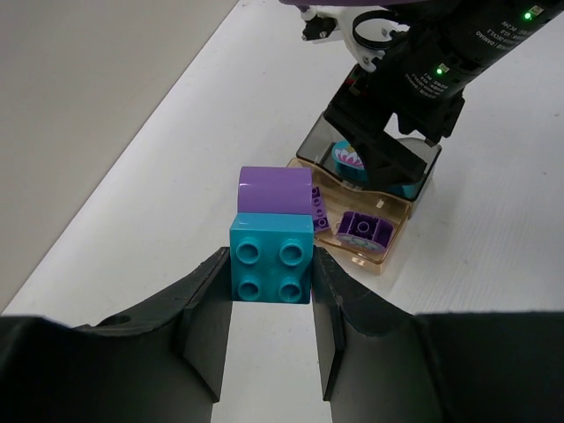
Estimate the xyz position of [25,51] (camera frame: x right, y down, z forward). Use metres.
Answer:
(-0.337, -0.215, 0.446)

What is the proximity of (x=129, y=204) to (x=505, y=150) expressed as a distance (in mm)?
560

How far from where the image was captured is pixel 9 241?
0.517 meters

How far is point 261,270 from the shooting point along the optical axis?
0.430 ft

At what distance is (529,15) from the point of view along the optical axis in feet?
0.632

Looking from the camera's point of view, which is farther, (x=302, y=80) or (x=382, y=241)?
(x=302, y=80)

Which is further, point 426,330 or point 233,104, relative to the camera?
point 233,104

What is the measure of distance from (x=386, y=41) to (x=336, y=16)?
0.145 feet

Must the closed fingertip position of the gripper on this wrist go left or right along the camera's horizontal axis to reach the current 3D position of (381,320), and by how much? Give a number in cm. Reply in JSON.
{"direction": "right", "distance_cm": 2.6}

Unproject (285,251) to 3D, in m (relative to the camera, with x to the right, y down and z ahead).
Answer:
(0.000, 0.013, 0.129)

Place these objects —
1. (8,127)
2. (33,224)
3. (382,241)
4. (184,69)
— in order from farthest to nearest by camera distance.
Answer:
(184,69) → (33,224) → (8,127) → (382,241)

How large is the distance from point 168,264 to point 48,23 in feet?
1.187

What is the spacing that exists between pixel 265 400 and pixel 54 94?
506 mm

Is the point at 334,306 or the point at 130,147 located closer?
the point at 334,306

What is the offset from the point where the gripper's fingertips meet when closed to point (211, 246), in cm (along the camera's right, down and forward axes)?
(-9.8, 2.7, 34.6)

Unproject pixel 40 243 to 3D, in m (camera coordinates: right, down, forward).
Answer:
(-0.400, 0.045, 0.558)

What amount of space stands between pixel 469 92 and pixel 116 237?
1.888ft

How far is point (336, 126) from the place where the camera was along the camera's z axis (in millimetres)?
295

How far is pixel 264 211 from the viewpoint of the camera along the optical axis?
0.146 metres

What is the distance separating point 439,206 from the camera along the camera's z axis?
43.3 centimetres

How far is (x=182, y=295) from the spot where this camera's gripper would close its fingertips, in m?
0.062

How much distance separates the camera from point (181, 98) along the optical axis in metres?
0.643

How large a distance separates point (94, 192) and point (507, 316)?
0.672 meters

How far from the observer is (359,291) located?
0.094m

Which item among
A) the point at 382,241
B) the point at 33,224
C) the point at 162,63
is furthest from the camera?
the point at 162,63

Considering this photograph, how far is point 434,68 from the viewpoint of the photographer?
24.2 cm

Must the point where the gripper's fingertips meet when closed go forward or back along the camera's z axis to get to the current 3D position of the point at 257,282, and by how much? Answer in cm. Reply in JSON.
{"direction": "back", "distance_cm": 2.0}
